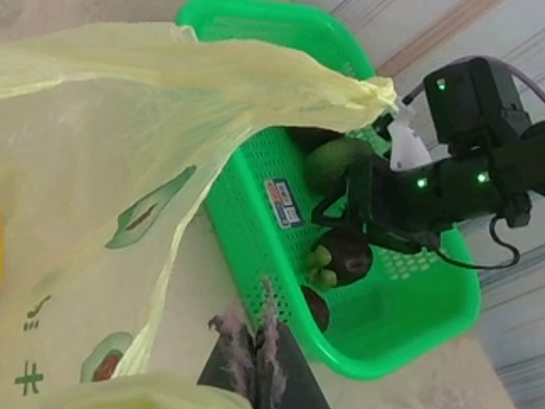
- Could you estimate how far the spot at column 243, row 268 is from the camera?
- Around 58 centimetres
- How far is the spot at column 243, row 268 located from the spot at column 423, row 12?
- Around 45 centimetres
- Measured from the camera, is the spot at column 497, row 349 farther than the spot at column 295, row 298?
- Yes
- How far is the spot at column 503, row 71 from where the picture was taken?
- Around 55 centimetres
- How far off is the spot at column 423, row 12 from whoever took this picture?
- Around 83 centimetres
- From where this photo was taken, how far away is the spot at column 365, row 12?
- Around 88 centimetres
